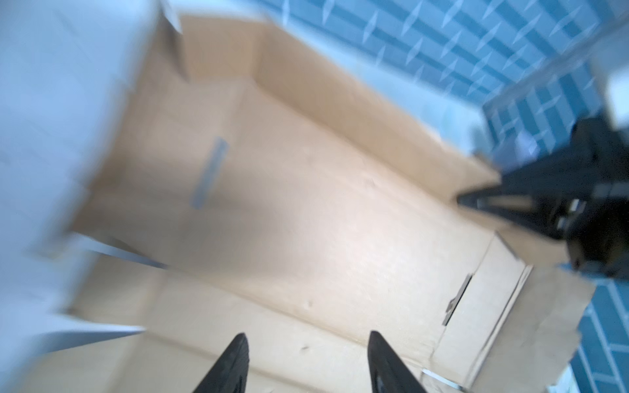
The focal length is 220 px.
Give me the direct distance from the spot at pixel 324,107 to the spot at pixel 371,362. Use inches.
about 7.1 in
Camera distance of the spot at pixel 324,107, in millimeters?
about 194 mm
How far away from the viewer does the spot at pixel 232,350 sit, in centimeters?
about 8.2 cm
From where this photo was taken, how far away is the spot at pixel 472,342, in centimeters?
about 26.8 cm
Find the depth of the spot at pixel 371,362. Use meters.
about 0.085 m
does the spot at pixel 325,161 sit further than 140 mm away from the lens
yes
